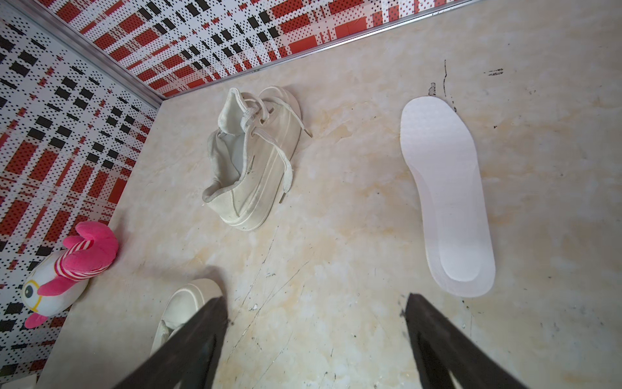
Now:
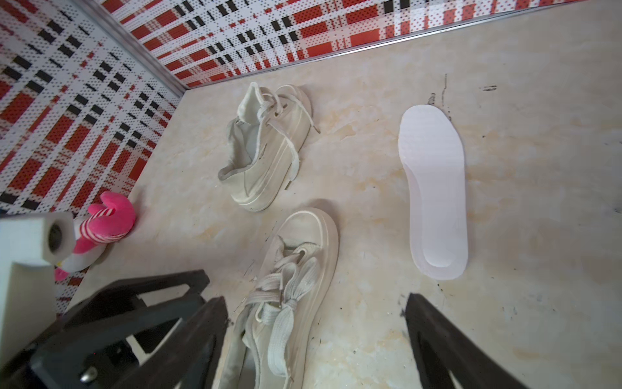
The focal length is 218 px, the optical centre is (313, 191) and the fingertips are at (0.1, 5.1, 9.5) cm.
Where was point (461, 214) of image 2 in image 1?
[481, 217]
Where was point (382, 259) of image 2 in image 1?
[396, 276]
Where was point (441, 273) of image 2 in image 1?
[466, 289]
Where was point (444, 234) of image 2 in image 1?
[464, 241]
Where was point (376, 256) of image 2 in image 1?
[388, 273]
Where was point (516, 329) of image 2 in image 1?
[560, 349]
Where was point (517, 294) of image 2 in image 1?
[555, 307]
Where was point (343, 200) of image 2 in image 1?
[345, 210]
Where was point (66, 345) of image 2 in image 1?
out of view
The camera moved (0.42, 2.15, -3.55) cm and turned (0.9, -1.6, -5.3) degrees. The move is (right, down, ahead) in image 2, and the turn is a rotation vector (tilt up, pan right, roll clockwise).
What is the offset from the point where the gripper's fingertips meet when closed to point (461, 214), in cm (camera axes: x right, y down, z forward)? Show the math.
Same point in image 1: (481, 217)
Lens distortion: small
With the camera's turn undone = (481, 217) rotated by (-0.9, 1.6, 5.3) degrees = (488, 237)
Shift in x = 488 - 461 = 27 px
Pixels from centre = 488 - 313 = 175 px
Depth = (focal length · move right - pixels from centre · move ahead) / shift = (218 · 0.42 - 175 · (-3.55)) / 27 = (91.56 - (-621.25)) / 27 = 712.81 / 27 = 26.4 cm
Right of the camera = (x - centre x) · depth / focal length = (461 - 313) · 26.4 / 218 = 17.9 cm
Down from the camera = (y - centre y) · depth / focal length = (214 - 191) · 26.4 / 218 = 2.8 cm
Offset = (right, down, depth) - fingertips = (17.9, 2.8, 26.4) - (0.1, 5.1, 9.5) = (17.8, -2.3, 16.9) cm
Would the fingertips close on that exact spot? no
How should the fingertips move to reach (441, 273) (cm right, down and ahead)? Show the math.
Same point in image 1: (466, 289)
Lens distortion: small
With the camera's turn undone = (466, 289) rotated by (-0.9, 1.6, 5.3) degrees = (466, 310)
Shift in y = 310 - 273 = 37 px
Pixels from centre = 310 - 191 = 119 px
Depth = (focal length · move down - pixels from centre · move ahead) / shift = (218 · 2.15 - 119 · (-3.55)) / 37 = (468.7 - (-422.45)) / 37 = 891.15 / 37 = 24.1 cm
Right of the camera ≈ 14.2 cm
Down from the camera ≈ 8.5 cm
Offset = (right, down, depth) - fingertips = (14.2, 8.5, 24.1) - (0.1, 5.1, 9.5) = (14.1, 3.4, 14.6) cm
Would the fingertips close on that exact spot? no
